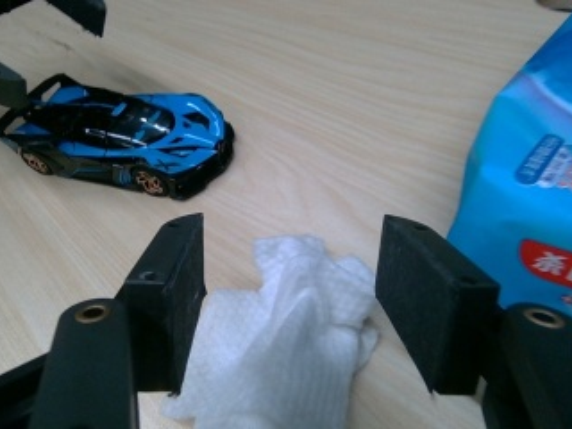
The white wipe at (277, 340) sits 128 mm from the camera.
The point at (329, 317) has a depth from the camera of 147 mm.
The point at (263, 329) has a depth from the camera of 146 mm.
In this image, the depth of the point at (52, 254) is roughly 197 mm.
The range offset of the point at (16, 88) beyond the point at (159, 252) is 101 mm.
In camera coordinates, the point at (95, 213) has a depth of 214 mm.
